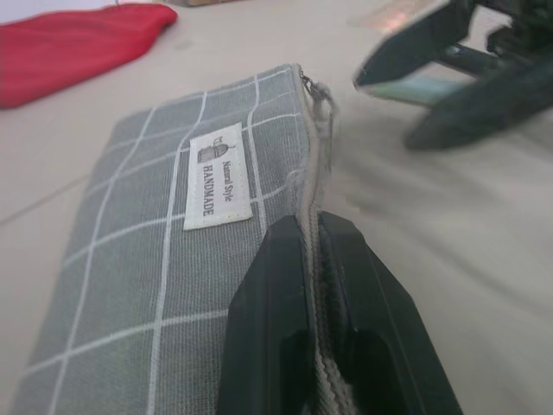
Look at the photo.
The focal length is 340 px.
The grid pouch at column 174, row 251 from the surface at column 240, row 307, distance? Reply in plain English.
Around 6.1 cm, point to point.
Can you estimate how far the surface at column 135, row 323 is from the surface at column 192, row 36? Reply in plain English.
They're about 45.2 cm apart.
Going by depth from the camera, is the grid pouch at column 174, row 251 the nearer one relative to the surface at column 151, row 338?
no
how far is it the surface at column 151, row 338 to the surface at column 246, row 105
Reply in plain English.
I get 12.8 cm.
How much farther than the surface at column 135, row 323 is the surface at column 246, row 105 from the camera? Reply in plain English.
Depth difference is 8.2 cm.
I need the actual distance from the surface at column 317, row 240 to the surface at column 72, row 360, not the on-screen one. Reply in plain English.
Around 8.3 cm.
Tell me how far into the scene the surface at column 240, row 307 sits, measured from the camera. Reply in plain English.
The camera is 6.2 cm from the surface at column 240, row 307.
